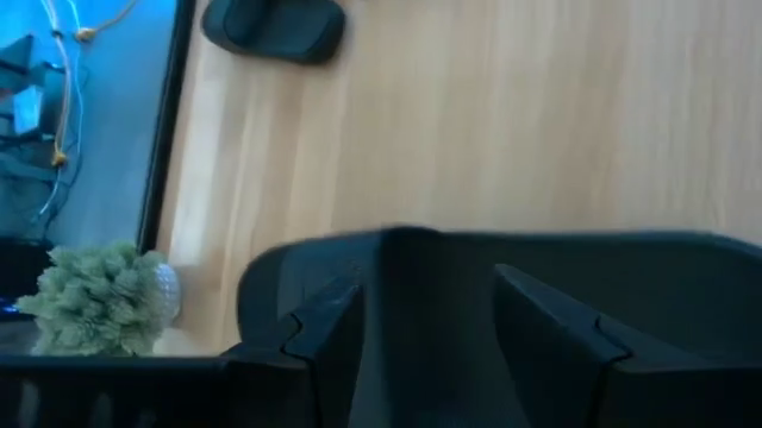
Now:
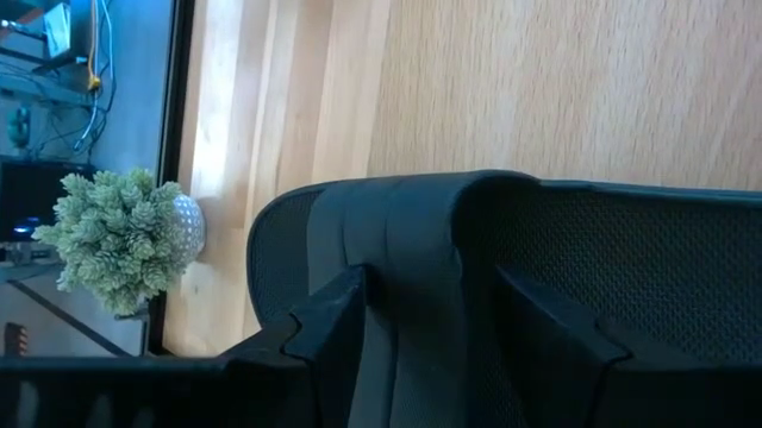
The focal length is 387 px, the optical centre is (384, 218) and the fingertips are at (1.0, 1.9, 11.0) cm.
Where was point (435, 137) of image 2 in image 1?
[381, 201]
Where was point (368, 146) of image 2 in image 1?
[331, 210]
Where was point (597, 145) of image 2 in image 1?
[495, 202]
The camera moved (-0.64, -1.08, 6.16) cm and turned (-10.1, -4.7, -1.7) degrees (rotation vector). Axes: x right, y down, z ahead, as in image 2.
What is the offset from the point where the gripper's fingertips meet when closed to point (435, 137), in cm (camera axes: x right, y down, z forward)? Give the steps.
In image 1: (381, 201)
Lens distortion: small, but the shift is too small to rely on once the turn is undone
Depth by eye: about 31.3 cm
Right of the camera = (x - centre x) * depth / focal length = (435 - 384) * 31.3 / 387 = 4.1 cm
Down from the camera = (y - centre y) * depth / focal length = (137 - 218) * 31.3 / 387 = -6.6 cm
Offset = (right, down, depth) - fingertips = (4.1, -6.6, 31.3) - (1.0, 1.9, 11.0) = (3.1, -8.5, 20.3) cm
If I closed now, would that point be between the fingertips? no
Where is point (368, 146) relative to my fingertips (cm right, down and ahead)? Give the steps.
In image 1: (331, 210)
Lens distortion: small
With the camera's turn undone = (331, 210) rotated by (10.1, 4.7, 1.7) degrees = (364, 140)
Disparity in y = 140 - 146 = -6 px, too small to triangulate
Depth by eye: about 34.7 cm
Right of the camera = (x - centre x) * depth / focal length = (368 - 384) * 34.7 / 387 = -1.4 cm
Down from the camera = (y - centre y) * depth / focal length = (146 - 218) * 34.7 / 387 = -6.5 cm
Offset = (right, down, depth) - fingertips = (-1.4, -6.5, 34.7) - (1.0, 1.9, 11.0) = (-2.4, -8.4, 23.7) cm
If I closed now, would that point be between the fingertips? no
